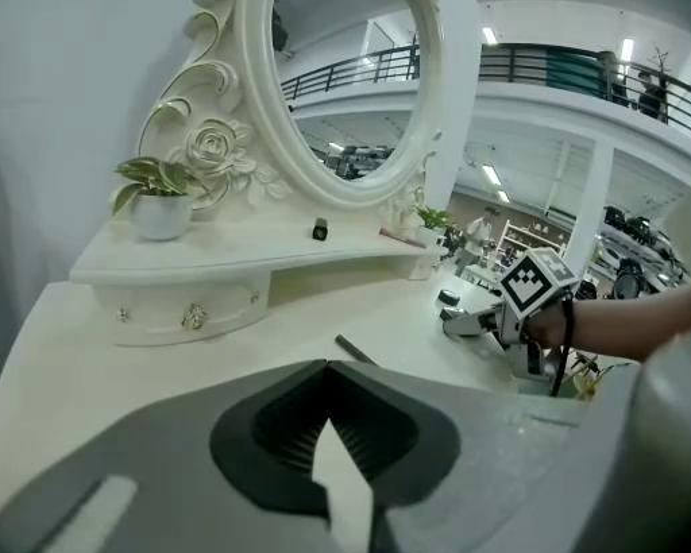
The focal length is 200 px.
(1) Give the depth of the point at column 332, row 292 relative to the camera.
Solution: It's roughly 35.4 cm from the lens.
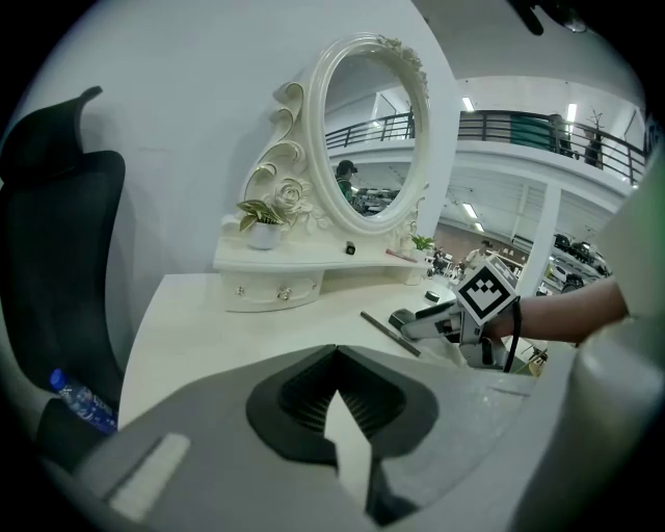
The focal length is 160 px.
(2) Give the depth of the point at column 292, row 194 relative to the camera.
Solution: It's roughly 28.4 cm from the lens.
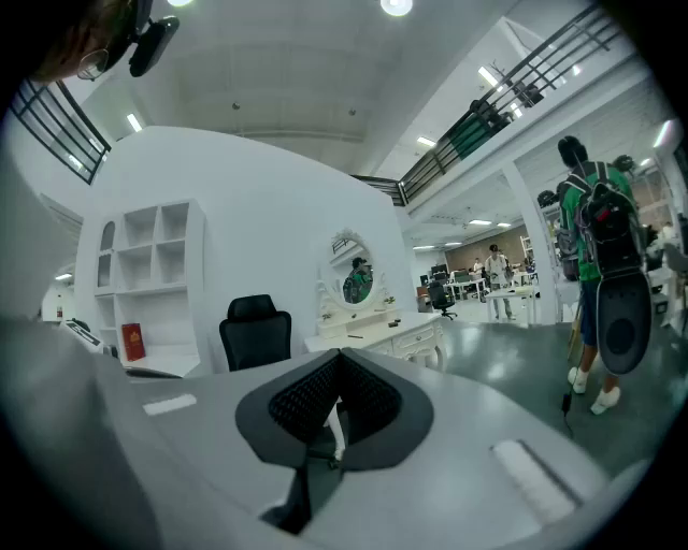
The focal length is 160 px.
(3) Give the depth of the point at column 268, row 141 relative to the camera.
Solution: It's roughly 359.2 cm from the lens.
